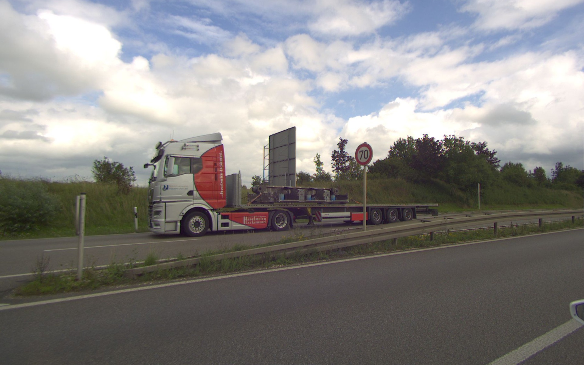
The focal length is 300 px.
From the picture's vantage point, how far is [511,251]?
7470mm

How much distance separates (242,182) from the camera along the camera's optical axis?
12.8 m

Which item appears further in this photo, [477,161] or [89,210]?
[477,161]

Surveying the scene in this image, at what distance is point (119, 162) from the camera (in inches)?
928

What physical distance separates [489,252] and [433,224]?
1.92 metres

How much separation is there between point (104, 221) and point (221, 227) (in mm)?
7857

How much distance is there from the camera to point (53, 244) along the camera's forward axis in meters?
8.89

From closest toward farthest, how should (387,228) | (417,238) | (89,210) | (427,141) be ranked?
(387,228) < (417,238) < (89,210) < (427,141)

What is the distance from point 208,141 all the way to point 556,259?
37.0ft

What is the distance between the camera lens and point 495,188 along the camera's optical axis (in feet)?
172

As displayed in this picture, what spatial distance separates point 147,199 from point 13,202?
636 cm

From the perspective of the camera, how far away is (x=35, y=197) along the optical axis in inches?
546

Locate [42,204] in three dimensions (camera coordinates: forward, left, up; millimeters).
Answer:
(14098, 11857, -900)

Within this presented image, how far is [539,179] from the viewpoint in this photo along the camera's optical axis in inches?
2893

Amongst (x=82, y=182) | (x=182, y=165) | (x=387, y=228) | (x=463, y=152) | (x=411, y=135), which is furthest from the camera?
(x=411, y=135)

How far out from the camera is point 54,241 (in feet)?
31.7

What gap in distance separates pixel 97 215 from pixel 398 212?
16322mm

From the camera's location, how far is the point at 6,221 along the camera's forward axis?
1293 cm

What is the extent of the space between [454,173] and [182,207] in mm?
38908

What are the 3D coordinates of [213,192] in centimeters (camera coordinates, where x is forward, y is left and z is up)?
(1157, 311, -28)

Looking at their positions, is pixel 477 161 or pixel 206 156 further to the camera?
pixel 477 161

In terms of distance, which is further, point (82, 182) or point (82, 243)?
point (82, 182)

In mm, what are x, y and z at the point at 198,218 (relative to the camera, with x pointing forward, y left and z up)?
(11621, 3709, -1261)
